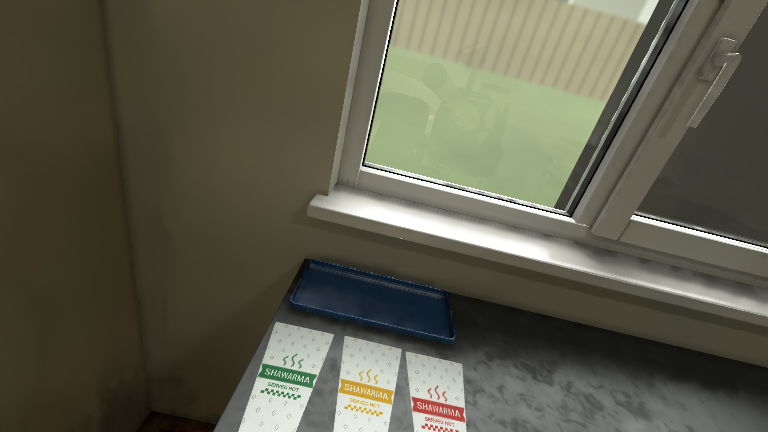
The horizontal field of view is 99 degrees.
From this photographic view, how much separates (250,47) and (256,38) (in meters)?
0.020

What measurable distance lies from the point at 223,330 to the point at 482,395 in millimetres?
722

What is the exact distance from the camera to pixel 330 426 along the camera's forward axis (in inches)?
18.41

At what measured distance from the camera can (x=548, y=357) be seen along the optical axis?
2.270 feet

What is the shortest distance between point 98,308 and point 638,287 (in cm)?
121.5

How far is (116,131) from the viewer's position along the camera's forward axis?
70.4 cm

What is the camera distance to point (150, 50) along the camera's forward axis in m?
0.632

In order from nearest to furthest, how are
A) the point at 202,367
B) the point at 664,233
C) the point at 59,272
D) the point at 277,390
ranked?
the point at 277,390, the point at 59,272, the point at 664,233, the point at 202,367

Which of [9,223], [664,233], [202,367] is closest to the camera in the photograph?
[9,223]

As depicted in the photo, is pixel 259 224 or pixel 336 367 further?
pixel 259 224

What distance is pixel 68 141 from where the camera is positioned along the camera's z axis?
0.604m

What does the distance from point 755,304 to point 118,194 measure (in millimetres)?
1468

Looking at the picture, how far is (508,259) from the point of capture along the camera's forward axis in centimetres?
70.2

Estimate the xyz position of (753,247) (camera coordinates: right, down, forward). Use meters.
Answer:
(0.896, 0.076, 0.803)

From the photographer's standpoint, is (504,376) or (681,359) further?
(681,359)

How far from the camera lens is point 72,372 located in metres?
0.743

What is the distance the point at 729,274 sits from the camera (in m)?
0.841

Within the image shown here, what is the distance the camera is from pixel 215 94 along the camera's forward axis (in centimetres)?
65.8

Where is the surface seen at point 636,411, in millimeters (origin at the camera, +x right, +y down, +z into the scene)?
(472, 365, 619)

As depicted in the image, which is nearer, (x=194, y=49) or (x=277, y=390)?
(x=277, y=390)

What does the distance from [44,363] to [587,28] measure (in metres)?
2.793

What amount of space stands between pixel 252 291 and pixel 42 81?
1.872 feet

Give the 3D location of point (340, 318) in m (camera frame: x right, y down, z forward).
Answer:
(-0.085, 0.200, 0.645)
